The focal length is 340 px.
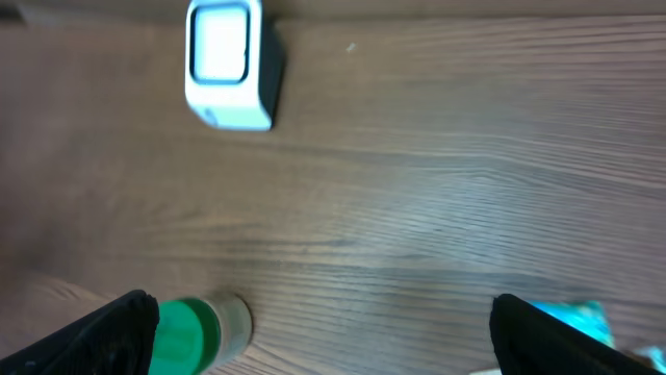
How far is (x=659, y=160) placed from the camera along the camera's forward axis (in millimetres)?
282

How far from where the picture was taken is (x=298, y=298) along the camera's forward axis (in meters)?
0.340

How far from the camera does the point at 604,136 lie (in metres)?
0.297

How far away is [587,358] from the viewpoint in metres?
0.061

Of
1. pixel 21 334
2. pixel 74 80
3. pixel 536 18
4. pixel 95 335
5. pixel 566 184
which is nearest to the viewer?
pixel 95 335

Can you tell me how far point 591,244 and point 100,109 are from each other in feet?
1.985

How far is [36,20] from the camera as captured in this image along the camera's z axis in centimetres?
57.3

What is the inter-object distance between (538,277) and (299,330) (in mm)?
223

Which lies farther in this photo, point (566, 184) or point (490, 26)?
point (490, 26)

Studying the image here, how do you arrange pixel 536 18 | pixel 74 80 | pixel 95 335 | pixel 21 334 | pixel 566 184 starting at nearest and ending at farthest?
pixel 95 335
pixel 566 184
pixel 536 18
pixel 21 334
pixel 74 80

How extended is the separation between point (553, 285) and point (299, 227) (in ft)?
0.774

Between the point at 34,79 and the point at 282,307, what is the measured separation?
1.814ft

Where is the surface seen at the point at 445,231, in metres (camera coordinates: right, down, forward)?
(0.108, 0.043, 0.315)

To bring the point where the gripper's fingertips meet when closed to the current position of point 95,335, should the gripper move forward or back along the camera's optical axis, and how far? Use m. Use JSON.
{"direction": "back", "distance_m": 0.023}

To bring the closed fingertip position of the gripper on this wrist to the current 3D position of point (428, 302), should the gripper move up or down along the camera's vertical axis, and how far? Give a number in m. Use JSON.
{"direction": "down", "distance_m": 0.071}

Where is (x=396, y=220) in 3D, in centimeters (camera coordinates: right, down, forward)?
(6.5, 3.3, 33.0)

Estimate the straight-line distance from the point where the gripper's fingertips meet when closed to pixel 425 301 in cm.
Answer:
24.0

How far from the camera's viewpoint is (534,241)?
29.4 cm

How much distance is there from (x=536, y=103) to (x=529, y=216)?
108mm

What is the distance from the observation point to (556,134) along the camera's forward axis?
1.010 ft

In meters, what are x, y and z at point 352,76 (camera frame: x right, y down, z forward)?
(0.025, -0.123, 0.379)

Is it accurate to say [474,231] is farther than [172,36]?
No

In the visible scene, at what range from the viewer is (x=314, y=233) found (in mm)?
350

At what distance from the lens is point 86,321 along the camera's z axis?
0.238ft

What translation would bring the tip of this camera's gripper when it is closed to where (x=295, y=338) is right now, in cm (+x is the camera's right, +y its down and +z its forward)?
(-3.4, 11.5, 23.7)

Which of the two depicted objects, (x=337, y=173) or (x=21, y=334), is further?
(x=21, y=334)

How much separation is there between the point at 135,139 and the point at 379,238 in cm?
34.8
